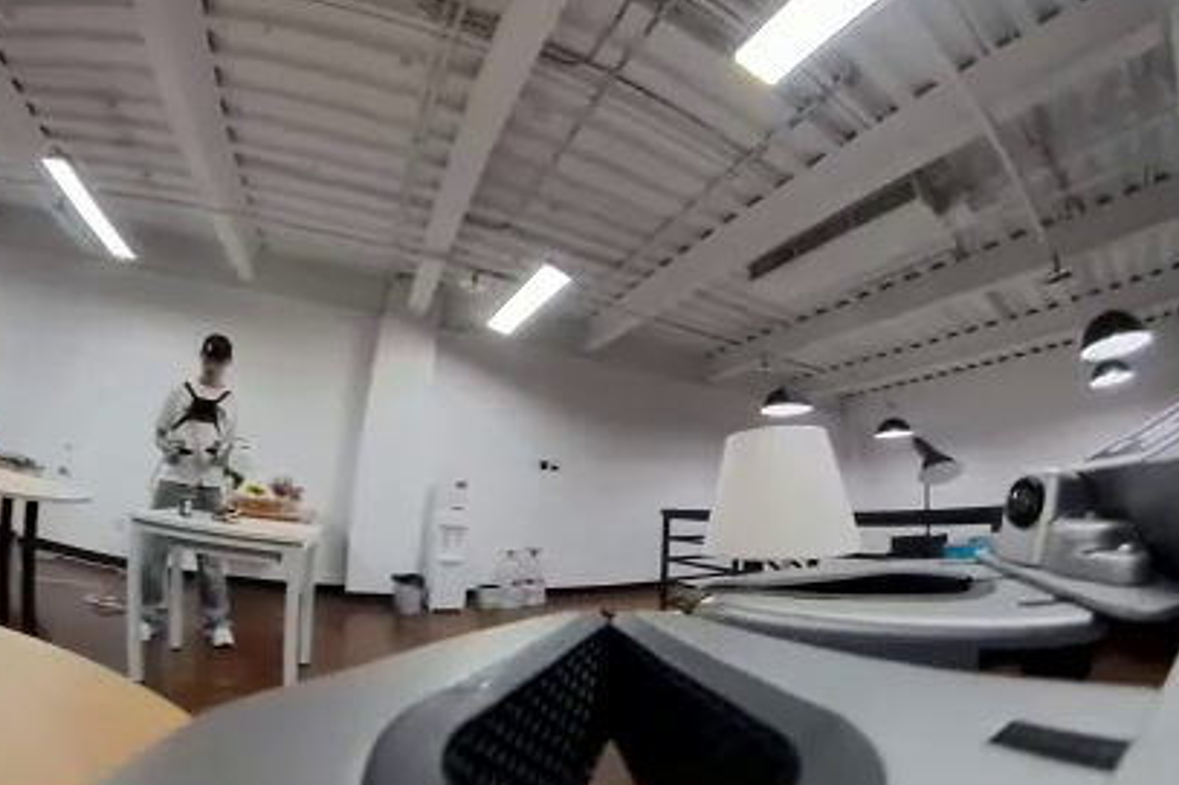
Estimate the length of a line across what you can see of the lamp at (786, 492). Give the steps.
Actual size: about 16.1 cm
Edges: (716, 492), (844, 492)
Size in the image = 844 - 716 = 128 px
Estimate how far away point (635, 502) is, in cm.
446.7
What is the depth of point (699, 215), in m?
2.757
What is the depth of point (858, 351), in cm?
465.3
